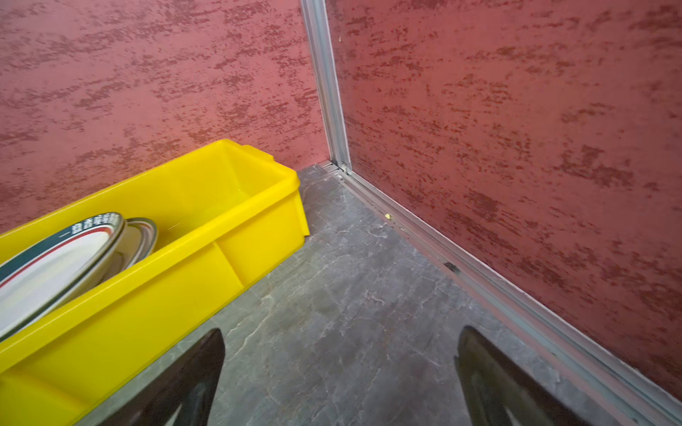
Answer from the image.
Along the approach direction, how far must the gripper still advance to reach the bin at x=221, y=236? About 13.2 cm
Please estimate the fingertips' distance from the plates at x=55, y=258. About 38.3 cm
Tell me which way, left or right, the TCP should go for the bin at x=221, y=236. Left
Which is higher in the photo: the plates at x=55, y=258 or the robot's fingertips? The plates at x=55, y=258
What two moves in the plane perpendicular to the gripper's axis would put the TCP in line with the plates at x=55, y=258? Left: 33.1 cm, down: 9.1 cm
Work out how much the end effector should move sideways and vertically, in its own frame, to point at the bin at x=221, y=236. Left: 10.8 cm, down: 3.9 cm
